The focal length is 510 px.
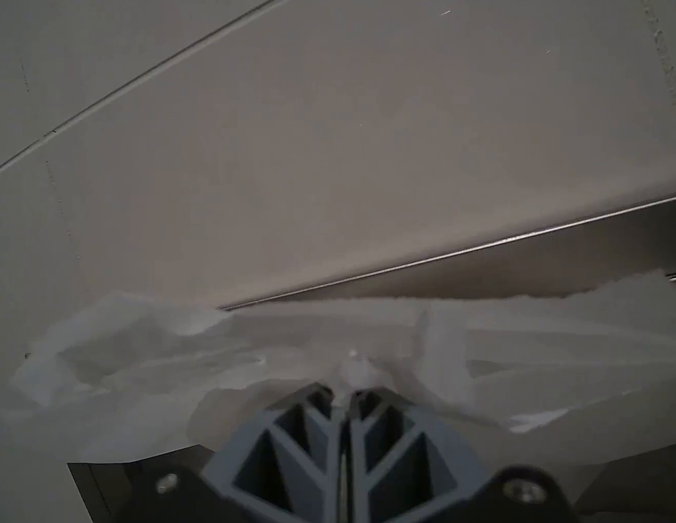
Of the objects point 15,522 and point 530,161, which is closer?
point 530,161

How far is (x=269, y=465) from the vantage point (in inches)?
3.62

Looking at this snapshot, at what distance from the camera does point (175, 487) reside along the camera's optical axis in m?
0.08

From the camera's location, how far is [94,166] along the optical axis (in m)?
0.26

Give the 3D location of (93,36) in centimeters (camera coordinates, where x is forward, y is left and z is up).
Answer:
(24.6, 12.7, 11.7)

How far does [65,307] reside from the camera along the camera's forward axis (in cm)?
29.7

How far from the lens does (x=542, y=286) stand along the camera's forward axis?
0.580 ft

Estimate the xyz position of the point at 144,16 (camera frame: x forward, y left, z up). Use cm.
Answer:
(23.0, 9.4, 11.8)

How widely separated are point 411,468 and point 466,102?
136 millimetres

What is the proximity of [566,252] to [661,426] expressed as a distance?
0.07 metres

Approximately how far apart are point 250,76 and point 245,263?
0.09m

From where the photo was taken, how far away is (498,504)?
0.07 metres

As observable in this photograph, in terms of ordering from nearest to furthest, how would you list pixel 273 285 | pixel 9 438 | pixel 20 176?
pixel 273 285
pixel 20 176
pixel 9 438

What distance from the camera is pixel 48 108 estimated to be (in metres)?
0.27

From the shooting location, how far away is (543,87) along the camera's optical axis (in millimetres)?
168

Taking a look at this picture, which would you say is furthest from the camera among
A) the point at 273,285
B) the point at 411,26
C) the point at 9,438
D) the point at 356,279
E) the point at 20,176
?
the point at 9,438

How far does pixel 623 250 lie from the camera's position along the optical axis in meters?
0.16

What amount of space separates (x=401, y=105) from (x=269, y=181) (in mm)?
68

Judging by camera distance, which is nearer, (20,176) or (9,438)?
(20,176)

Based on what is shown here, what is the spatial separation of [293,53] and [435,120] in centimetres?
6.7

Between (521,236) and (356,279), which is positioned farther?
(356,279)

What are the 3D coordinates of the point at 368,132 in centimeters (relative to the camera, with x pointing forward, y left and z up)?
(19.8, -1.2, 5.1)

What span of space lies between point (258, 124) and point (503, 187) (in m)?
0.11
